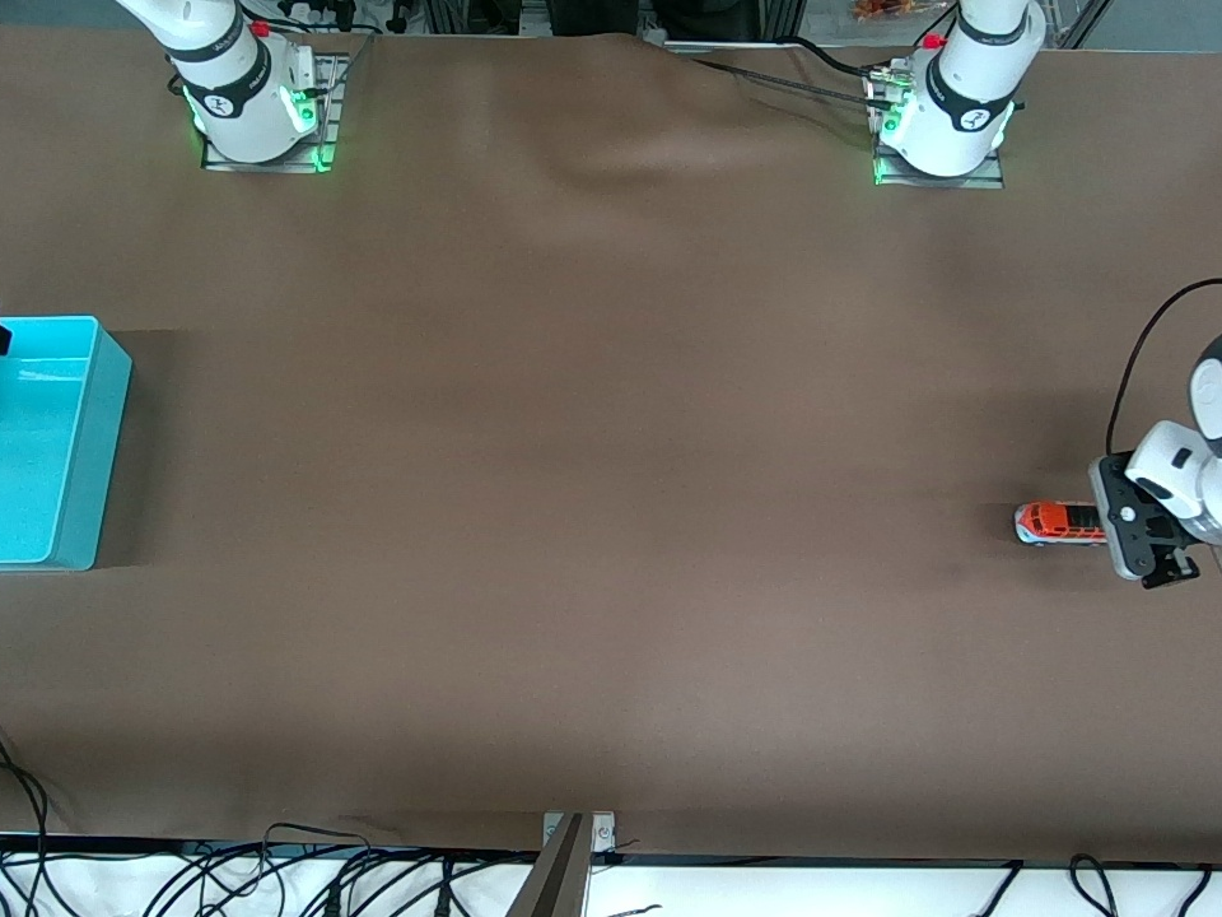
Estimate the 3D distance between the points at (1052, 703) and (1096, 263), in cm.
63.4
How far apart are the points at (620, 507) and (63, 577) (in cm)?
71.8
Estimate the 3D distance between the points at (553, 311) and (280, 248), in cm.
41.0
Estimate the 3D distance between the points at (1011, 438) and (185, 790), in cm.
113.2
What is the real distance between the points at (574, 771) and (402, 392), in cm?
53.9
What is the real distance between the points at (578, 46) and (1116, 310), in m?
0.90
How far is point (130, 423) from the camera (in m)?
1.12
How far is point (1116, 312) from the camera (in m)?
1.18
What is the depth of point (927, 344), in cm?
115.9
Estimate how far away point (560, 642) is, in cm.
103.1
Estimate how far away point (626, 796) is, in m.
0.98
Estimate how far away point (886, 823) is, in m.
0.96
